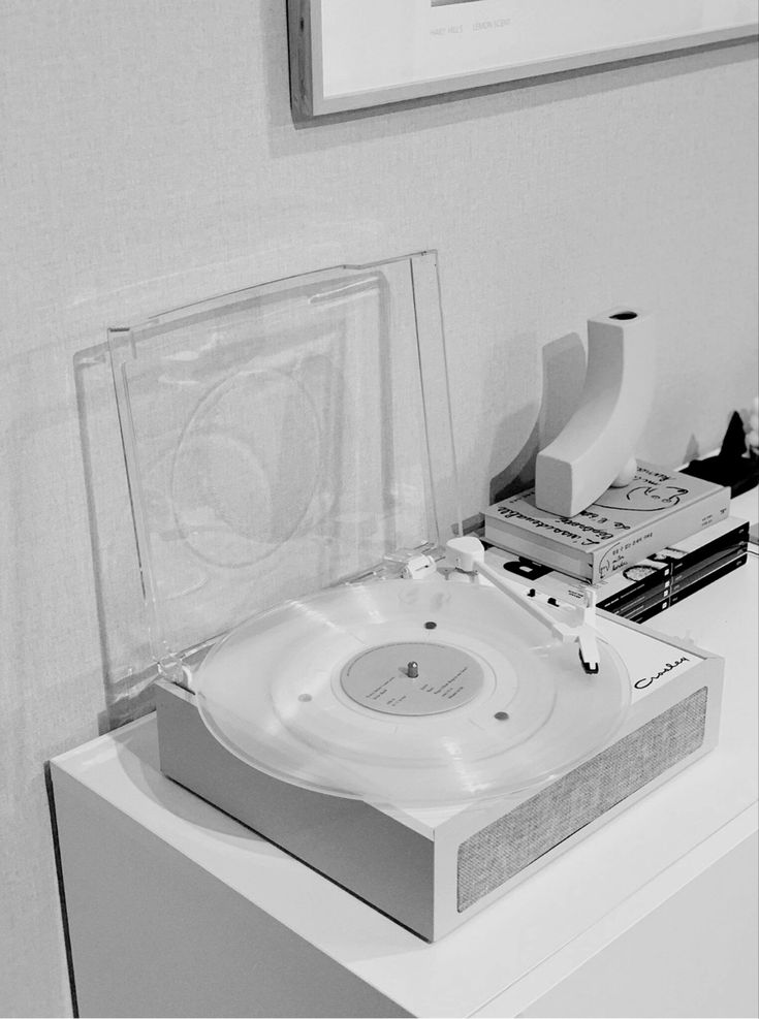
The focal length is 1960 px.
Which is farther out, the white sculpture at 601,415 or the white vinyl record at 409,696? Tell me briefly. the white sculpture
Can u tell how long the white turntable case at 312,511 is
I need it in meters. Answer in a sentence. I'd say 0.47m.
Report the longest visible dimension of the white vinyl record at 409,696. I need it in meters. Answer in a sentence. I'd put the white vinyl record at 409,696 at 0.29m.
